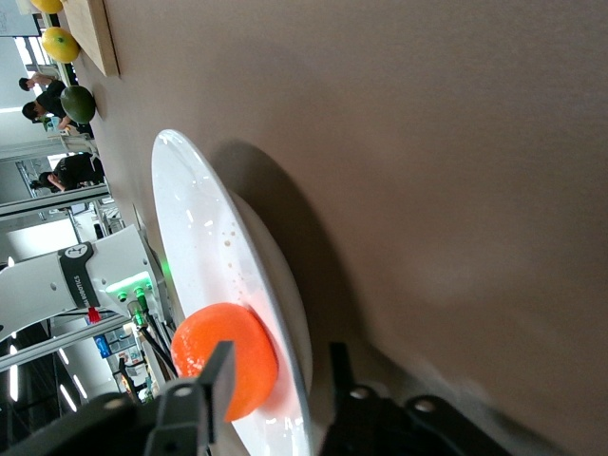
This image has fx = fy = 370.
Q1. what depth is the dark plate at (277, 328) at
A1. The camera can't see the dark plate from here.

Q2. Tell me the distance between the spot at (520, 244) and the spot at (86, 278).
A2. 71.0 cm

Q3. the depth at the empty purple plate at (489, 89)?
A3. This photo doesn't show any empty purple plate.

Q4. How long would a straight line from the spot at (164, 42) to the plate at (205, 246) be?
A4. 15.0 cm

Q5. Checking: how far is the spot at (425, 440) from the spot at (182, 65)?
A5. 24.5 cm

